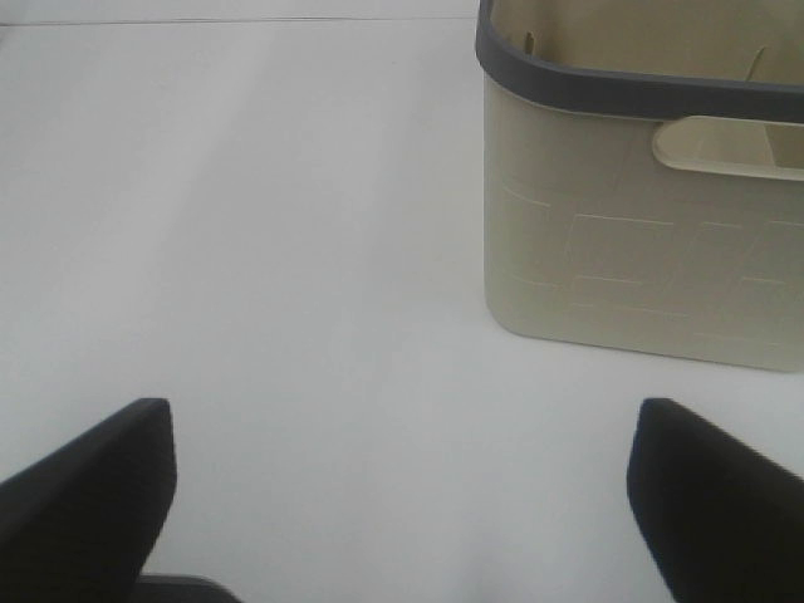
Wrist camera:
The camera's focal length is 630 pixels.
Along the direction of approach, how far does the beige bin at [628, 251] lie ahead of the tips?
About 8 in.
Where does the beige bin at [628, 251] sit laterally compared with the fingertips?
Close to 5 in right.
